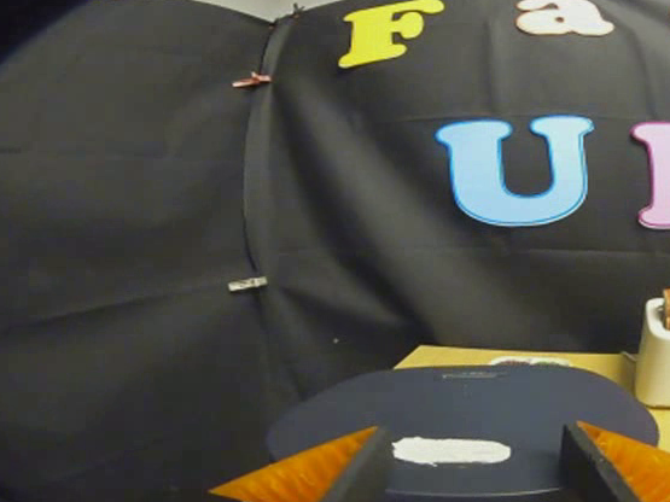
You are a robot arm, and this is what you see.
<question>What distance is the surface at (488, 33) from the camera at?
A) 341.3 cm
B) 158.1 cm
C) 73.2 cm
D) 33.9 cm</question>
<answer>C)</answer>
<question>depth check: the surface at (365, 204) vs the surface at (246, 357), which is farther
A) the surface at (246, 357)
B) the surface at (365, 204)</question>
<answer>A)</answer>
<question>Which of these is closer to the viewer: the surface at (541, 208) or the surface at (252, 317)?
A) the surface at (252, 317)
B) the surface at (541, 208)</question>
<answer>B)</answer>
